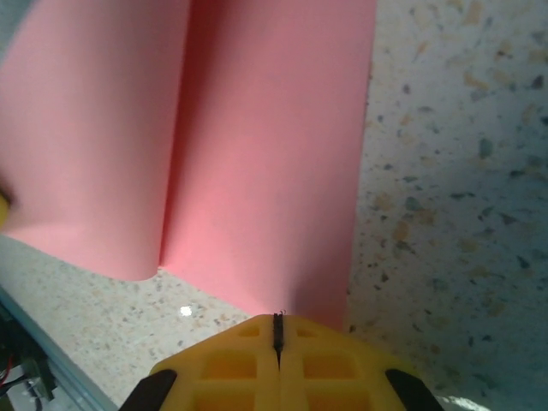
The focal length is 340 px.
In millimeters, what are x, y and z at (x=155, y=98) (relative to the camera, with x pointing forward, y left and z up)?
(79, 28, 26)

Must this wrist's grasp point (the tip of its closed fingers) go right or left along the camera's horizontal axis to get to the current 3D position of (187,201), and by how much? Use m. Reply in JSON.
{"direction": "left", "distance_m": 0.030}

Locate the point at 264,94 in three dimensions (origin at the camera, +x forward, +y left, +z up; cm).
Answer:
(7.8, 0.3, 2.7)

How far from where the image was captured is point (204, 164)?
0.324 feet

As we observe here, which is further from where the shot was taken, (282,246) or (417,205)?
(282,246)

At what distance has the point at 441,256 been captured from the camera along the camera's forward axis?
6.6 cm

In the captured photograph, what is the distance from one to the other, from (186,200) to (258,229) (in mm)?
30

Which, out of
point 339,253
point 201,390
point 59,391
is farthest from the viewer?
point 59,391

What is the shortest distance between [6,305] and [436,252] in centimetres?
47.5

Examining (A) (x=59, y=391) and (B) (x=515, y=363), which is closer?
(B) (x=515, y=363)

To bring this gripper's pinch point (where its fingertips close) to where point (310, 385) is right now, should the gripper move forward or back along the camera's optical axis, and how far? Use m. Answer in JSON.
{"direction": "back", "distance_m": 0.035}

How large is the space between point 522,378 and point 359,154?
0.053 metres

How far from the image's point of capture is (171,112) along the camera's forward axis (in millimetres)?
87

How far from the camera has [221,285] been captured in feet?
0.373

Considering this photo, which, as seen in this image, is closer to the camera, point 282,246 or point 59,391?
point 282,246

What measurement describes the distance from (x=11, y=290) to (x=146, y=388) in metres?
0.383

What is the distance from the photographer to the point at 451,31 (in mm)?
53

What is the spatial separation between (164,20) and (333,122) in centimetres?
4.1

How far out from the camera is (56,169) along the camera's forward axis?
7.9 cm

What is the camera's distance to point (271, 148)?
82 mm

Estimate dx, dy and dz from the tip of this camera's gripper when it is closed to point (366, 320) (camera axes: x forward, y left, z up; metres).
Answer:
(-0.011, -0.021, 0.007)

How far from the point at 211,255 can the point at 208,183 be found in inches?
1.00

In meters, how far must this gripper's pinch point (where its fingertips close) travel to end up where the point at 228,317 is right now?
0.030

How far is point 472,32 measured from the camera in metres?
0.052

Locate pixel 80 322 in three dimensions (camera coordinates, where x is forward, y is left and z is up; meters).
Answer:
(0.228, 0.133, -0.078)

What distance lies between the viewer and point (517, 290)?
59mm

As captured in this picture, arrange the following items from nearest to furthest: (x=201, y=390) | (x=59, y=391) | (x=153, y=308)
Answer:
1. (x=201, y=390)
2. (x=153, y=308)
3. (x=59, y=391)
